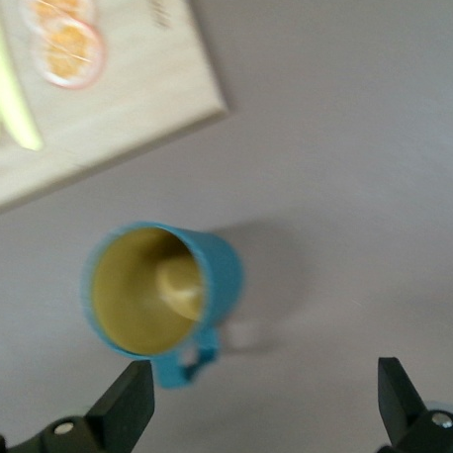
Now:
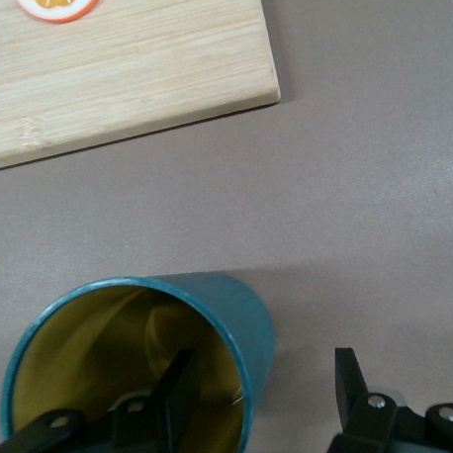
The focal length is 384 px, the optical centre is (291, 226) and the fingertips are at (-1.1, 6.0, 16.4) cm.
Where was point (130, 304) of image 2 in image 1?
[146, 255]
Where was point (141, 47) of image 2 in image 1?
[130, 95]
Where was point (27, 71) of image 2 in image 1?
[62, 123]
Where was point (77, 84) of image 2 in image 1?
[94, 125]
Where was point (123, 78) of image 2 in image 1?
[121, 117]
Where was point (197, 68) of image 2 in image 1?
[167, 102]
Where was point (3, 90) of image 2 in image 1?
[50, 138]
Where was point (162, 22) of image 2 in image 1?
[141, 76]
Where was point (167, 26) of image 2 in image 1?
[145, 78]
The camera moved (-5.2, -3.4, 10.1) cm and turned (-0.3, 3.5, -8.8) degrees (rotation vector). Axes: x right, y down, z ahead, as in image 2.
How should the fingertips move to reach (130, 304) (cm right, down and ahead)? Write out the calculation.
Match in image 1: (146, 255)
Lens distortion: small
Without the rotation = (146, 255) rotated by (0.3, -3.5, 8.8) degrees = (116, 229)
Shift in y = 229 - 304 = -75 px
Pixels from centre = 229 - 226 = 3 px
Depth = (focal length * move down - pixels from centre * move ahead) / shift = (384 * (-3.4) - 3 * 10.1) / (-75) = (-1305.6 - 30.3) / (-75) = -1335.9 / (-75) = 17.8 cm
Right of the camera = (x - centre x) * depth / focal length = (130 - 291) * 17.8 / 384 = -7.5 cm
Down from the camera = (y - centre y) * depth / focal length = (304 - 226) * 17.8 / 384 = 3.6 cm
Offset = (right, down, depth) - fingertips = (-7.5, 3.6, 17.8) - (-1.1, 6.0, 16.4) = (-6.4, -2.4, 1.4) cm
Is that point where the fingertips would close? no
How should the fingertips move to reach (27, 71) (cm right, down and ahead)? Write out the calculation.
Match in image 1: (62, 123)
Lens distortion: small
Without the rotation = (62, 123) rotated by (0.3, -3.5, 8.8) degrees = (48, 80)
Shift in x = 48 - 27 = 21 px
Pixels from centre = 48 - 291 = -243 px
Depth = (focal length * move right - pixels from centre * move ahead) / shift = (384 * (-5.2) - (-243) * 10.1) / 21 = (-1996.8 - (-2454.3)) / 21 = 457.5 / 21 = 21.8 cm
Right of the camera ≈ -15.2 cm
Down from the camera ≈ -8.9 cm
Offset = (right, down, depth) - fingertips = (-15.2, -8.9, 21.8) - (-1.1, 6.0, 16.4) = (-14.1, -14.9, 5.4) cm
Is that point where the fingertips would close? no
